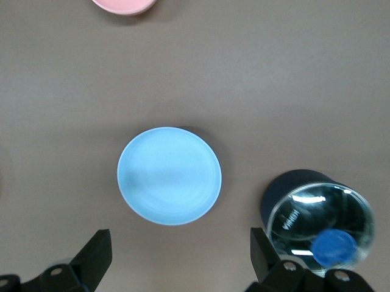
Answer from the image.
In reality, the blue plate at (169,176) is 198 millimeters wide.
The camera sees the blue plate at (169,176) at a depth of 469 millimeters.
